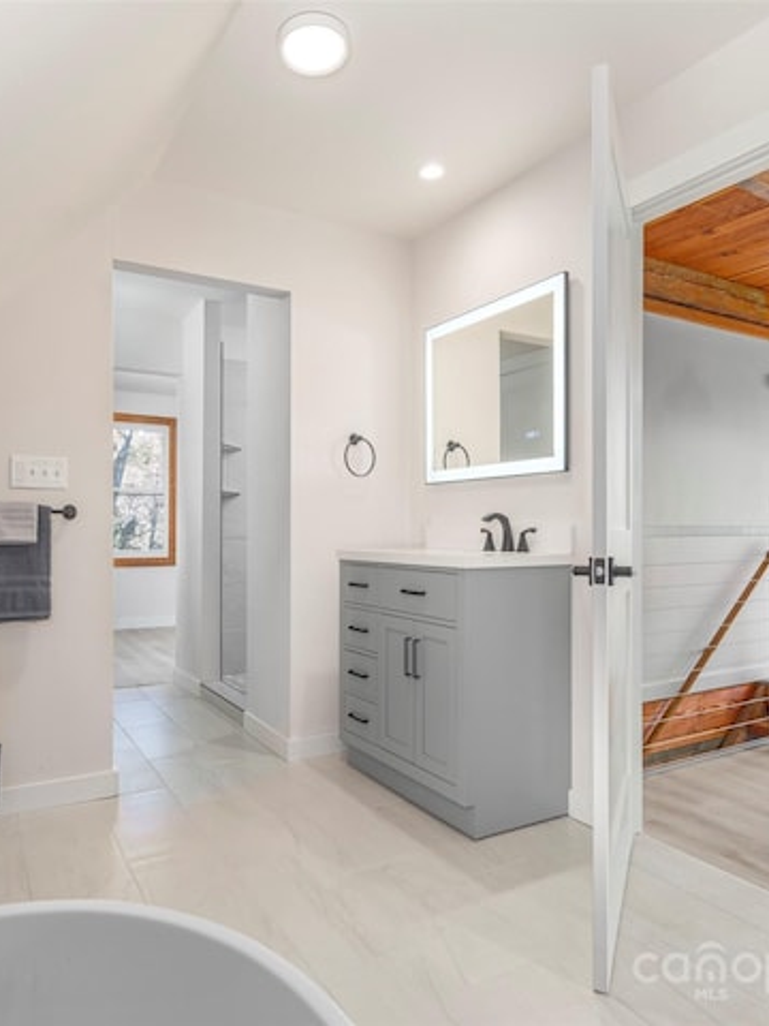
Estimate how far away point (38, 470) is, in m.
2.557
